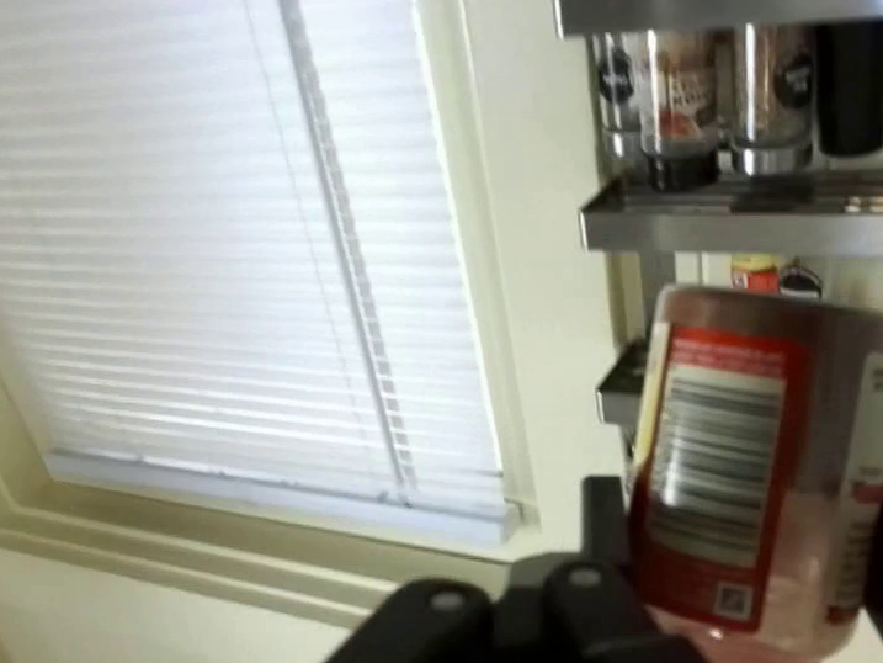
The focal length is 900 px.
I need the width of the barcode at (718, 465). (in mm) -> 19 millimetres
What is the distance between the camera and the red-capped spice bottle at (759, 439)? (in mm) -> 142 millimetres
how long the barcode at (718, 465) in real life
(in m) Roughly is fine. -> 0.03 metres
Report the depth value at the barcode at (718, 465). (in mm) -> 144 millimetres
